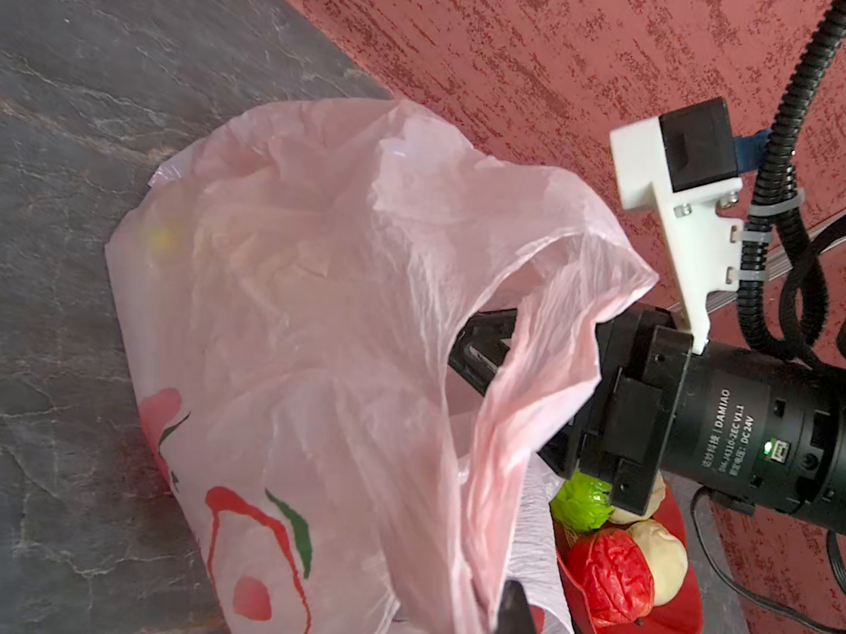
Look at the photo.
The real-world width of the red fruit at [606, 561] is close to 6.0 centimeters.
Taking depth into account, the green fruit at [581, 507] and the red fruit at [606, 561] are 4.4 centimeters apart.
Measured from the camera, the green fruit at [581, 507] is 43.8 centimeters away.
